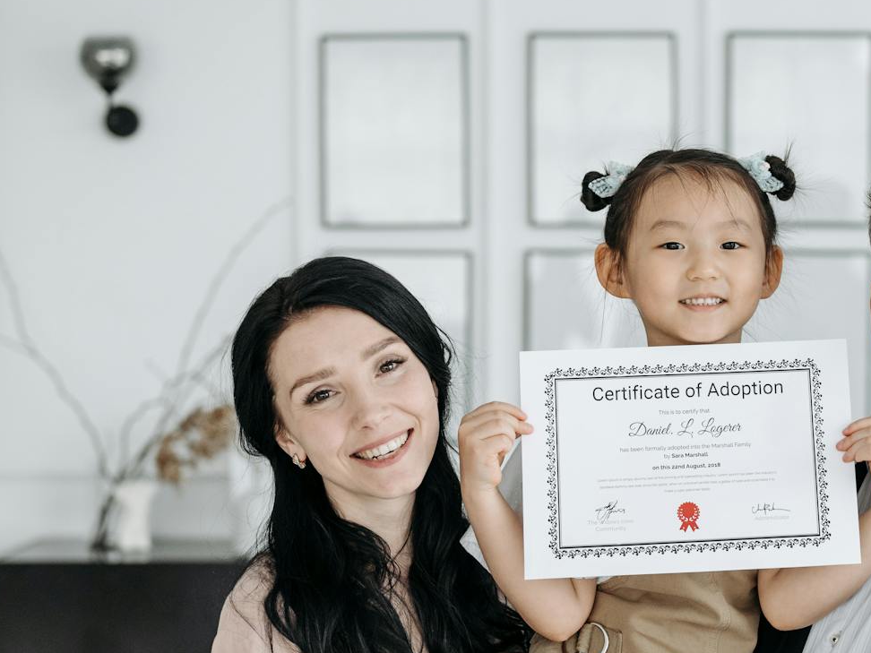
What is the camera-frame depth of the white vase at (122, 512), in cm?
391.0
